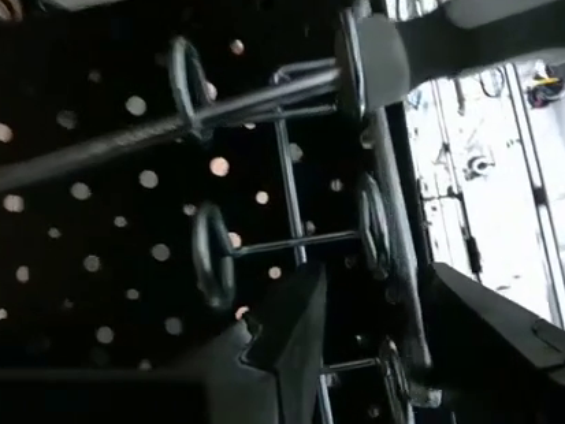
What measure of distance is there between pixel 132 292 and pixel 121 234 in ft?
0.068

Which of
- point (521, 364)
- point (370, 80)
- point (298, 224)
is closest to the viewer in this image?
point (521, 364)

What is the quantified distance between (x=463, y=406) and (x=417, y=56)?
0.236ft

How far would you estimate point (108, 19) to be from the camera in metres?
0.156

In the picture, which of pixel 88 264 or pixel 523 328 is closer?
pixel 523 328

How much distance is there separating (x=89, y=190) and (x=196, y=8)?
73mm

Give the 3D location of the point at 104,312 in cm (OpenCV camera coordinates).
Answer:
(-6.2, 3.6, 16.5)

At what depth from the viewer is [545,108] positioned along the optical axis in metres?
3.577

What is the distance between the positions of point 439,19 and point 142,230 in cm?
11.9

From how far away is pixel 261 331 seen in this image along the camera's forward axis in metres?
0.069

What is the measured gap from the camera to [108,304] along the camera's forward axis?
165 mm

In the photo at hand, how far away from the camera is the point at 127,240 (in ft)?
0.535

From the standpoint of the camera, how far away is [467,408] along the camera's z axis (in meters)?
0.076

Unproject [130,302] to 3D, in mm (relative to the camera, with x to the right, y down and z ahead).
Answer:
(-53, 32, 164)

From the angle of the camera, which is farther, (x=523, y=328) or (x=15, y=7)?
(x=15, y=7)

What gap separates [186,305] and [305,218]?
5.2cm

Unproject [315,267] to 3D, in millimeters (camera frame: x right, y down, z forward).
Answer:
(8, 12, 98)

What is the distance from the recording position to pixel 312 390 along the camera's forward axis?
90mm

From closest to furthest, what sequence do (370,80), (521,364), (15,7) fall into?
(521,364) < (370,80) < (15,7)

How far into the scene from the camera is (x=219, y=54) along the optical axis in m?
0.151

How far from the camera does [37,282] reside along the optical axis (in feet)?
0.551

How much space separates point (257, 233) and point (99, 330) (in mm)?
67

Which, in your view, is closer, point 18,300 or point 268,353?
point 268,353
